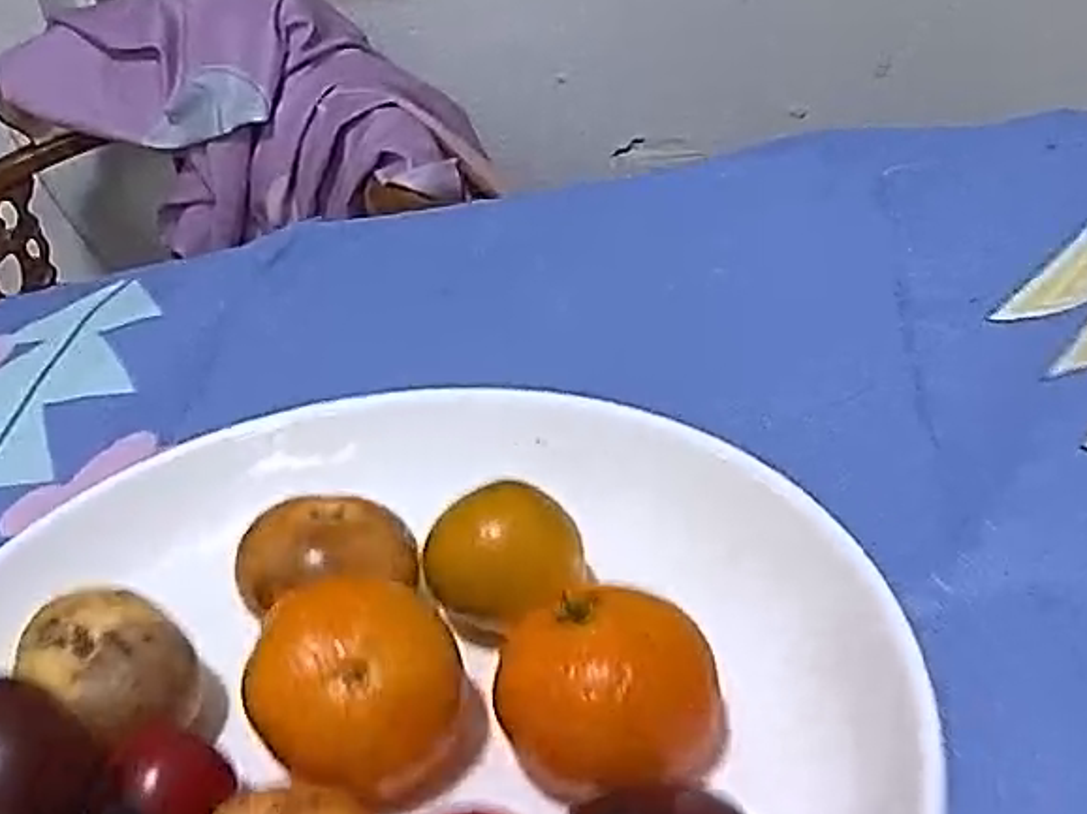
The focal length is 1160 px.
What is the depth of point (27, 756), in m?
0.214
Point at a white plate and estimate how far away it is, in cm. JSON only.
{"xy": [743, 508], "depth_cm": 27.0}
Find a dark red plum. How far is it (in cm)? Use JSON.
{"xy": [8, 771], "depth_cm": 21.2}
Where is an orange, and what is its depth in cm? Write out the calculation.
Position in the image: (352, 681)
Endpoints: (253, 648), (460, 717)
Span in the image = √((460 − 253)² + (717 − 648)²) = 218 px
Actual span ≈ 4.5 cm
Depth = focal length × actual span ÷ span in the image = 1160 × 4.5 ÷ 218 = 23.9 cm
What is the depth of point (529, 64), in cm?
121.0
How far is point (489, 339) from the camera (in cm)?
39.8
